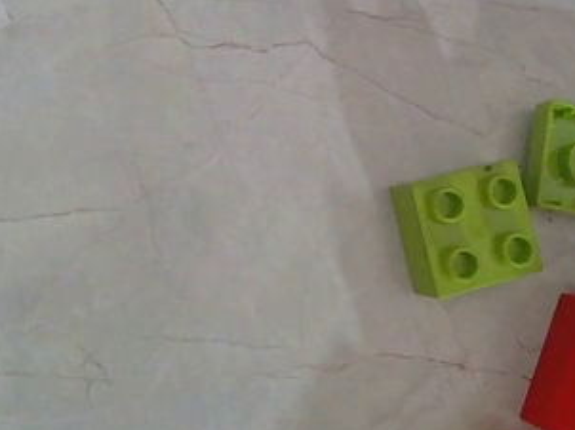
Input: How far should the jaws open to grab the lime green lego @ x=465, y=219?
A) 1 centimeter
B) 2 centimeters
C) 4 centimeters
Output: C
